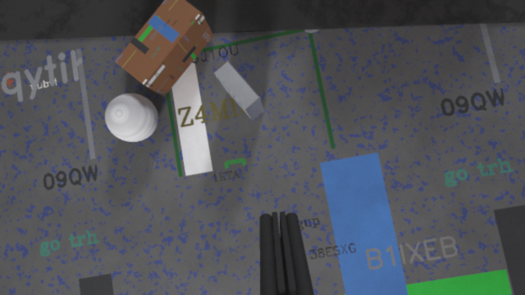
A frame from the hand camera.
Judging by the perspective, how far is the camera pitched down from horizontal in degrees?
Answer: 85
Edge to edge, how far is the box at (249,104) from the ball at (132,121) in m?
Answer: 0.06
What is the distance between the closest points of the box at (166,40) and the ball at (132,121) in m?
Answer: 0.01
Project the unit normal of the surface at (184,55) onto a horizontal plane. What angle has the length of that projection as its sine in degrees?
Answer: 90
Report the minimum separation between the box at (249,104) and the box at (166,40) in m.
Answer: 0.04
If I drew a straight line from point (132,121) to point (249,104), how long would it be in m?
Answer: 0.09
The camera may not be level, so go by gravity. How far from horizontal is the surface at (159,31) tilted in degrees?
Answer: 0
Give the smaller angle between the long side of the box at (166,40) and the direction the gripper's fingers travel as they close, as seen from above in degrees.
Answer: 49
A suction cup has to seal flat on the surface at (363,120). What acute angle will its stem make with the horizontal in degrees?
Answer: 90
